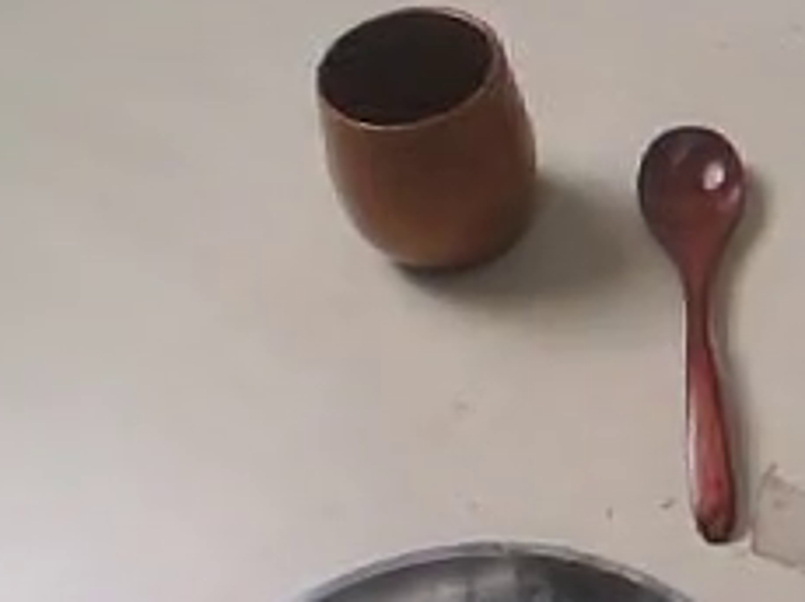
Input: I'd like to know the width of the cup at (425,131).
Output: 2.7 in
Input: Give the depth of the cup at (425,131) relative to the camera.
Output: 22.7 in
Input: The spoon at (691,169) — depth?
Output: 25.4 in
